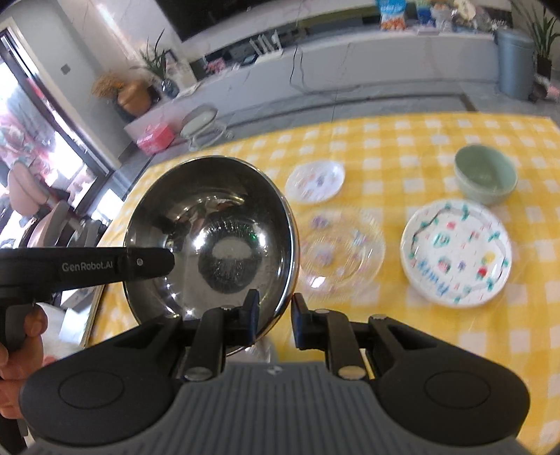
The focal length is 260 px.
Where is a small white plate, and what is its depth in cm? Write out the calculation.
Pixel: (315, 182)
Endpoints: (285, 184), (344, 179)
Span in pixels = √((344 - 285)² + (184 - 179)²) = 59 px
Physical span ≈ 9.6 cm
Distance = focal length · physical span / span in pixels = 260 · 9.6 / 59 = 42.3 cm
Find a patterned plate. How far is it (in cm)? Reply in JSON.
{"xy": [457, 253], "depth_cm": 25.3}
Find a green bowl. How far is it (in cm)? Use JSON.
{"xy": [484, 173], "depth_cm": 27.2}
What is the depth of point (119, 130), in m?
2.23
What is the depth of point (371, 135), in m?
0.44
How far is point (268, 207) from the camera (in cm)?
15.2
